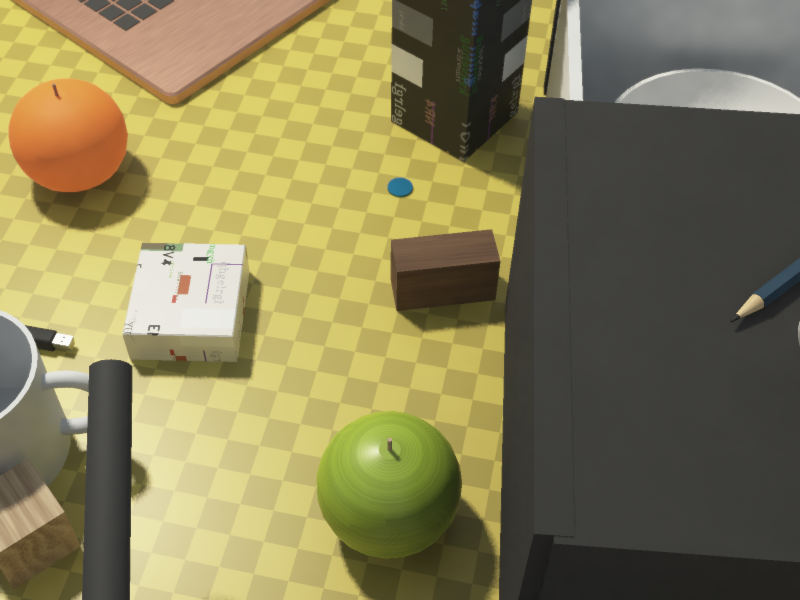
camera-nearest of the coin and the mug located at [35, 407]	the mug
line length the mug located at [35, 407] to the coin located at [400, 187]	0.324 meters
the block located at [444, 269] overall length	0.073 meters
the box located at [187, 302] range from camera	0.731 meters
